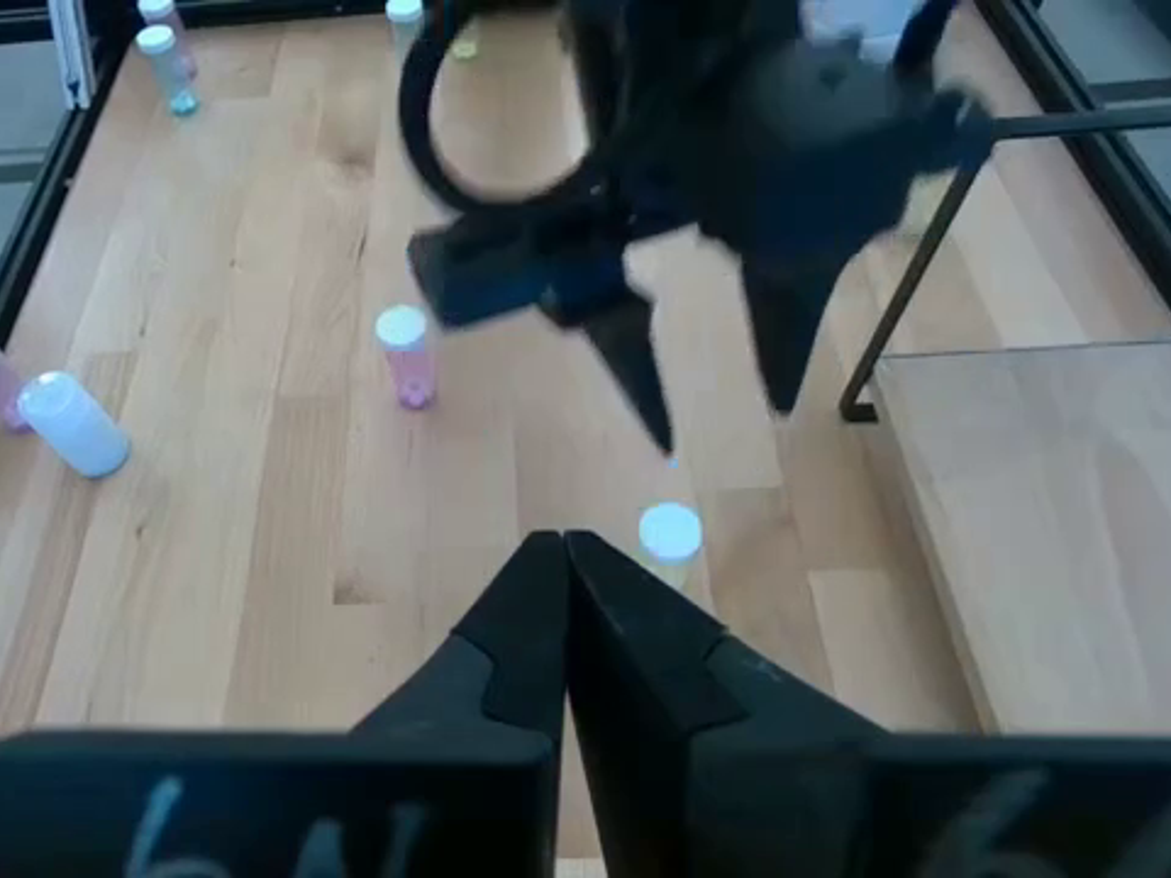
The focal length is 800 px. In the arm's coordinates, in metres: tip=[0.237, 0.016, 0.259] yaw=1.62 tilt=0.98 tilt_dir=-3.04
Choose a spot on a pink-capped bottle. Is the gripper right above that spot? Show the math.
Pink-capped bottle: pixel (406, 359)
Going straight down, the gripper lands at: (562, 856)
Gap right in the image: about -0.068 m
Gap up in the image: about 0.228 m
Image right, in the arm's axes = (cos(yaw), sin(yaw)) = (cos(1.62), sin(1.62)) = (-0.049, 0.999)
Image up, in the arm's axes = (-sin(yaw), cos(yaw)) = (-0.999, -0.049)
Move = gap right * image right + gap up * image up = -0.068 * (-0.049, 0.999) + 0.228 * (-0.999, -0.049) = (-0.224, -0.079) m
Goal = tip + move = (0.237, 0.016) + (-0.224, -0.079) = (0.013, -0.063) m
Length of the move = sqrt((-0.224)^2 + (-0.079)^2) = 0.238 m
Lined up (within 0.02 m)? 0.238 >= 0.02, so no
